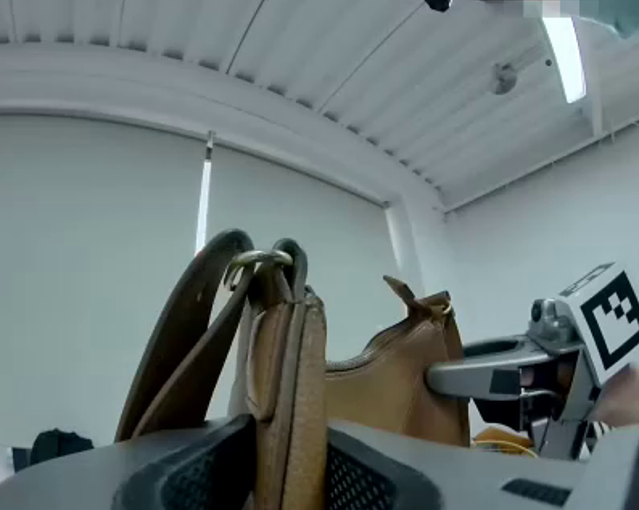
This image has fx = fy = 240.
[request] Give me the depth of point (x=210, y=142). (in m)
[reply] roughly 1.52 meters
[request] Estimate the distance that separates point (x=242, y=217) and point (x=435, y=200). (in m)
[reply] roughly 2.61 meters
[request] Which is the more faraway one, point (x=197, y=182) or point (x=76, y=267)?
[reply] point (x=197, y=182)
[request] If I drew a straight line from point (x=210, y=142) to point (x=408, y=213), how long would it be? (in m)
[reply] roughly 1.98 meters
